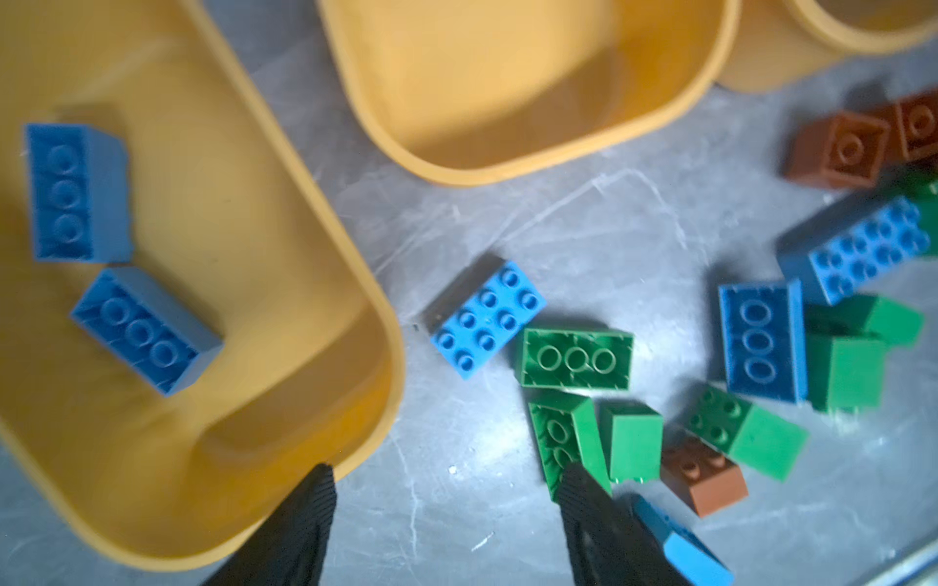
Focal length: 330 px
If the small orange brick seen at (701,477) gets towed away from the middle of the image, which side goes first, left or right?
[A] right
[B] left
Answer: A
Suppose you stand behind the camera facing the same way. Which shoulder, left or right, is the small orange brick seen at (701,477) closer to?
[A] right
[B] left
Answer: A
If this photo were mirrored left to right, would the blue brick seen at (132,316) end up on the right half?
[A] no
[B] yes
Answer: B
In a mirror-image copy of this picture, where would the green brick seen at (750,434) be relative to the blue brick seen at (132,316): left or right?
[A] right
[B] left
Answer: B
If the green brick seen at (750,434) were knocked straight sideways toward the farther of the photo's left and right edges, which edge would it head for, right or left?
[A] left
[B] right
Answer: A
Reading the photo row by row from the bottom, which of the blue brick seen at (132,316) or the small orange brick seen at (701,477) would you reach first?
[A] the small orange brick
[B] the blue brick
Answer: A
